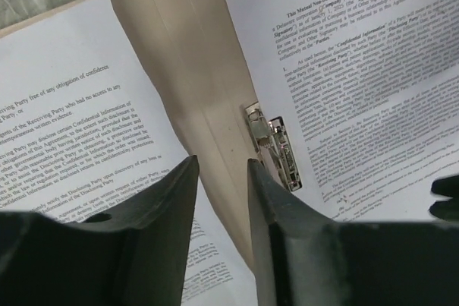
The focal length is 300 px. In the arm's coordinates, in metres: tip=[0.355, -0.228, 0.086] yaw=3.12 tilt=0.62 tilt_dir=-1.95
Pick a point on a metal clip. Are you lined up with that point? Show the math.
Metal clip: at (268, 134)
Where the gripper would land if it went straight down: (202, 124)
Error right in the image: about 0.051 m
Error up in the image: about -0.011 m
Image right, in the arm's axes = (cos(yaw), sin(yaw)) = (cos(3.12), sin(3.12)) = (-1.000, 0.022)
Image up, in the arm's axes = (-sin(yaw), cos(yaw)) = (-0.022, -1.000)
Move = error right * image right + error up * image up = 0.051 * (-1.000, 0.022) + (-0.011) * (-0.022, -1.000) = (-0.051, 0.012) m
Target = tip + move = (0.355, -0.228) + (-0.051, 0.012) = (0.304, -0.216) m
Length of the move = sqrt((-0.051)^2 + 0.012^2) = 0.052 m
Lined up (within 0.02 m)? 0.052 >= 0.02, so no
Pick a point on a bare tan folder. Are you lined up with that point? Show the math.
Bare tan folder: at (171, 9)
Where the gripper would land if it went straight down: (202, 124)
Error right in the image: about -0.018 m
Error up in the image: about 0.078 m
Image right, in the arm's axes = (cos(yaw), sin(yaw)) = (cos(3.12), sin(3.12)) = (-1.000, 0.022)
Image up, in the arm's axes = (-sin(yaw), cos(yaw)) = (-0.022, -1.000)
Move = error right * image right + error up * image up = -0.018 * (-1.000, 0.022) + 0.078 * (-0.022, -1.000) = (0.016, -0.078) m
Target = tip + move = (0.355, -0.228) + (0.016, -0.078) = (0.371, -0.306) m
Length of the move = sqrt(0.016^2 + (-0.078)^2) = 0.080 m
Lined up (within 0.02 m)? 0.080 >= 0.02, so no
